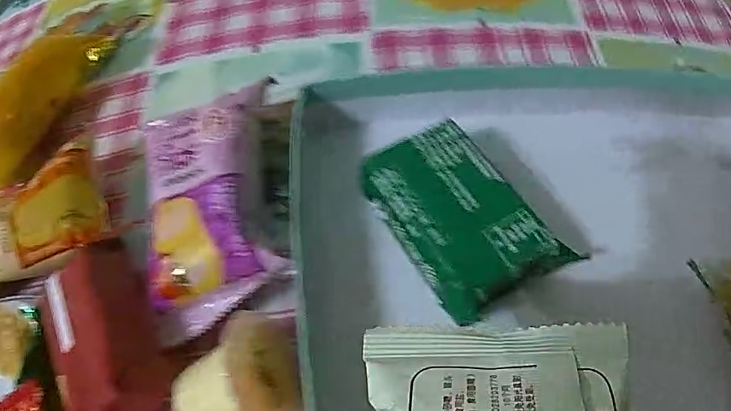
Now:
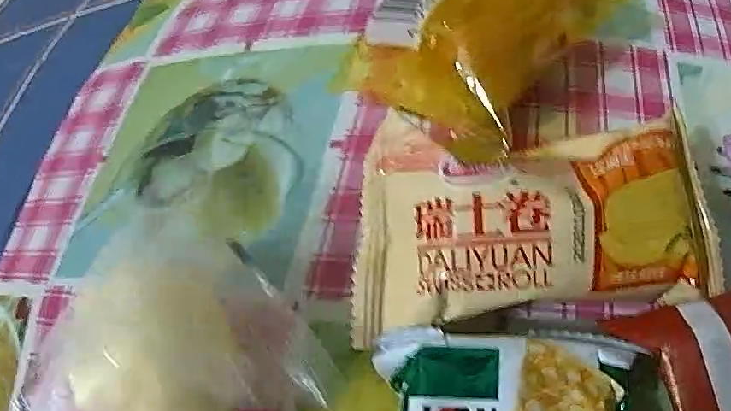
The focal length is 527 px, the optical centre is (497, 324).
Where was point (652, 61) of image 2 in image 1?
[141, 82]
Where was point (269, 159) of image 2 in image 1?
out of view
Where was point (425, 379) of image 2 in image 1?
out of view
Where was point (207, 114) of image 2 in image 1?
out of view
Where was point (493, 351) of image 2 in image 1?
out of view
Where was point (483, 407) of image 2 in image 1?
out of view
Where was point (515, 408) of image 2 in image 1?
out of view
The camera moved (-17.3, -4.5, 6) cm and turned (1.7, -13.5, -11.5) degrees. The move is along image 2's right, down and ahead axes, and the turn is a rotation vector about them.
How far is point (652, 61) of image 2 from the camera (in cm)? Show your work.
Match in image 1: (141, 82)
Lens distortion: too large to triangulate
Estimated depth: about 19.2 cm
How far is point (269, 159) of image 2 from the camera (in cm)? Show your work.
Match in image 1: out of view, so can't triangulate
Estimated depth: about 17.4 cm
